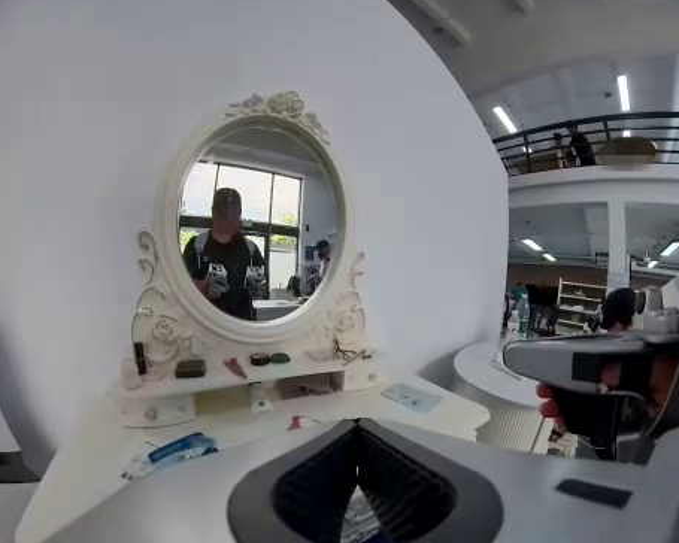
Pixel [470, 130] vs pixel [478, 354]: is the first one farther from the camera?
Yep.
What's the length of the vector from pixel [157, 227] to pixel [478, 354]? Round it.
132 cm.
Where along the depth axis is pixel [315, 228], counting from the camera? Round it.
69 cm.
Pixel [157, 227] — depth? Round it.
45 cm.
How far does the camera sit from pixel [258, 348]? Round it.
56 cm.
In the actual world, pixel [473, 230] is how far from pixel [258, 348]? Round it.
123 cm.
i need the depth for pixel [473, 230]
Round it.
116 cm.
